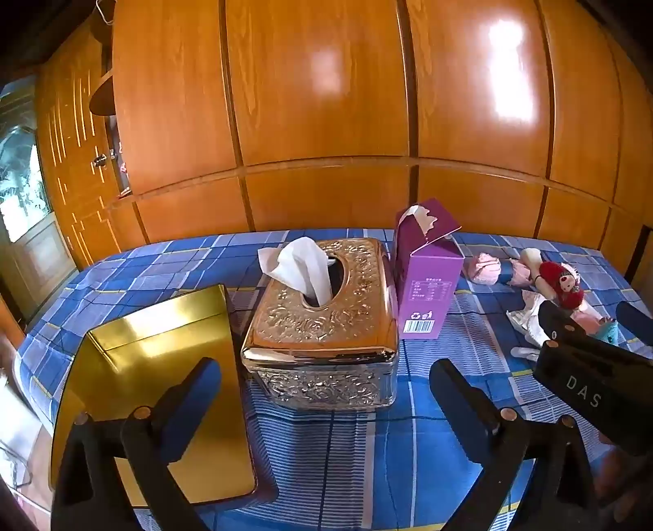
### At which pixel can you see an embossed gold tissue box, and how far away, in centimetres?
(322,323), 17.9 cm

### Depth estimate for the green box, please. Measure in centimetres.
Not in frame.

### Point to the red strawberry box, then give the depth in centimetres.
Not in frame.

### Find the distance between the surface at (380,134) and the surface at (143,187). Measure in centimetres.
63.5

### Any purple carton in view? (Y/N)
Y.

